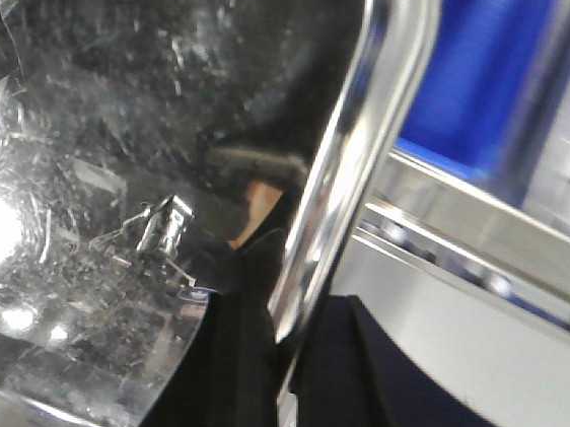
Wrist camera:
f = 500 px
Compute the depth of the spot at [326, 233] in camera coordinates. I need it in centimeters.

The range from the camera to the spot at [326, 233] is 12.9 centimeters.

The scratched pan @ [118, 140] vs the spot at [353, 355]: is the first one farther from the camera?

yes

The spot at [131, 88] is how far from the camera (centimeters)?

From where the picture was taken, the spot at [131, 88] is about 13.8 centimeters away.

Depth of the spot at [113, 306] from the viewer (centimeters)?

Looking through the camera, the spot at [113, 306] is about 15.9 centimeters away.

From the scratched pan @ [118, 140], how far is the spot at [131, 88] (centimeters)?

The distance separating the scratched pan @ [118, 140] and the spot at [131, 88] is roughly 1.5 centimeters.

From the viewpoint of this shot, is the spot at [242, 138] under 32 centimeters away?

yes

